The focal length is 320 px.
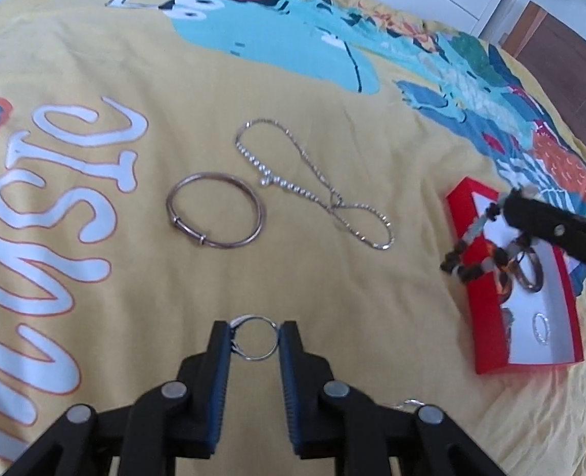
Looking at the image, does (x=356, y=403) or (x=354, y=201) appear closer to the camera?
(x=356, y=403)

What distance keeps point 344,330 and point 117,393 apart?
14.3cm

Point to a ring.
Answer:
(256, 339)

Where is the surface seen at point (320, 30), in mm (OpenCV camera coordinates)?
(63, -382, 487)

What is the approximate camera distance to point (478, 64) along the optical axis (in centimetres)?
82.0

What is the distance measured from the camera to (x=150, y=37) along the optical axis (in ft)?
1.016

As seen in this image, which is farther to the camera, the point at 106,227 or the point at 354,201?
the point at 354,201

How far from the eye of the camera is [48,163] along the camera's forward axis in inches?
6.90

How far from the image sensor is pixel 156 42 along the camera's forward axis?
0.305m

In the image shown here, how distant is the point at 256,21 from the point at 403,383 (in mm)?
530

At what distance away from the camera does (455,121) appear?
45.7cm

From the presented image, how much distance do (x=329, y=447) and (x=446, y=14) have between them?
71.88 inches

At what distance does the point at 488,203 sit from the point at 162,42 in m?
0.443

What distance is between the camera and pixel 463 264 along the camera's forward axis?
0.910 feet

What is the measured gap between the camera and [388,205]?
276mm

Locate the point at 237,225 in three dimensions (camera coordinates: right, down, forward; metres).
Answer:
(-0.039, -0.009, 0.216)

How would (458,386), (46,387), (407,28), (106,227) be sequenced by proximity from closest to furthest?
(46,387) → (106,227) → (458,386) → (407,28)

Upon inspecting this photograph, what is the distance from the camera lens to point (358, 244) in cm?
24.1
